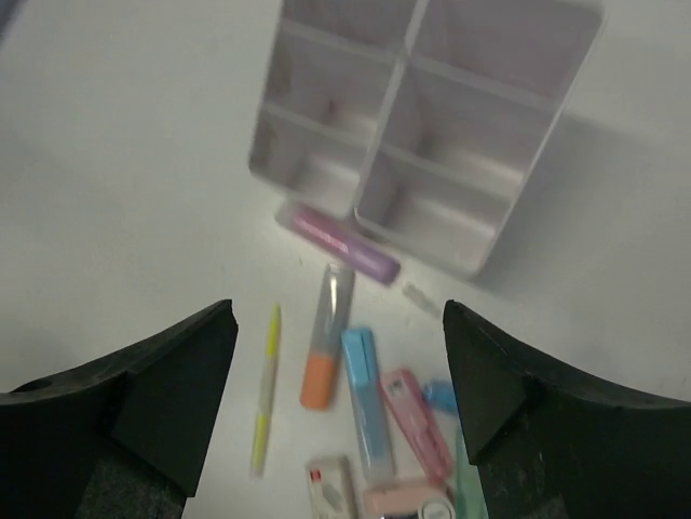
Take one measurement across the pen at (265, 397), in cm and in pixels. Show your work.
Physical size ≈ 14.5 cm
Edge pixels: (256, 476), (277, 304)
Size in pixels = √((277 - 256)² + (476 - 304)²) = 173 px
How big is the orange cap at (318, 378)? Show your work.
Physical size ≈ 4.3 cm
Edge pixels: (313, 409), (323, 355)
Size in pixels = √((323 - 313)² + (409 - 355)²) = 55 px
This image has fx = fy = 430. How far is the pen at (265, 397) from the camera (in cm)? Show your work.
Distance = focal length · physical size / size in pixels = 430 · 14.5 / 173 = 36.0 cm
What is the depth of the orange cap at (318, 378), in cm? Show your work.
Distance = focal length · physical size / size in pixels = 430 · 4.3 / 55 = 33.6 cm
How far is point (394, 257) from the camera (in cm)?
33.9
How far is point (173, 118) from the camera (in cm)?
43.1
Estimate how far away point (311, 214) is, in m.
0.362
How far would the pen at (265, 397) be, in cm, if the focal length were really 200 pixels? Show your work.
Distance = focal length · physical size / size in pixels = 200 · 14.5 / 173 = 16.8 cm
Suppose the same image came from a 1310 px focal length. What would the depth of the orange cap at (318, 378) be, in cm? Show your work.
Distance = focal length · physical size / size in pixels = 1310 · 4.3 / 55 = 102.4 cm
